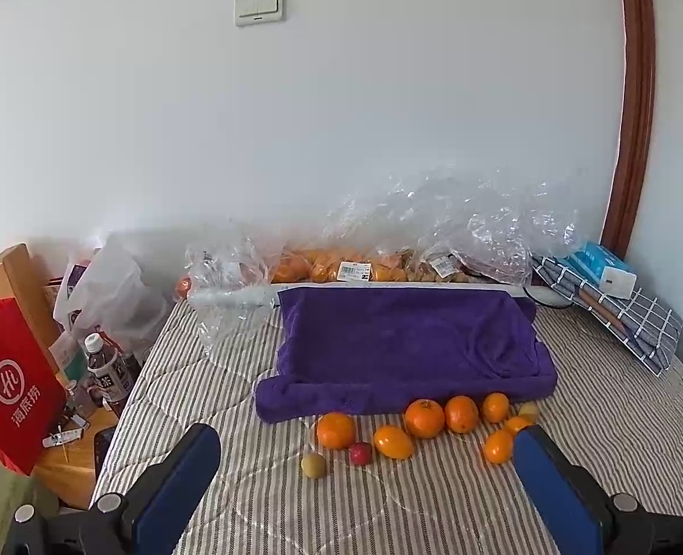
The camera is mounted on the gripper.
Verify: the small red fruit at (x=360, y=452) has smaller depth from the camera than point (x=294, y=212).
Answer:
Yes
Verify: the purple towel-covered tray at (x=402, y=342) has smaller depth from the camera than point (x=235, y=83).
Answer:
Yes
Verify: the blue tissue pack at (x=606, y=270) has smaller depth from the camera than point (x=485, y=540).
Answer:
No
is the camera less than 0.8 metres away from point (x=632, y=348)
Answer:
Yes
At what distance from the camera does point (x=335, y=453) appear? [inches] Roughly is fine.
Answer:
Approximately 13 inches
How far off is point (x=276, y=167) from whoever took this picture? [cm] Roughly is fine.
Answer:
Approximately 63 centimetres
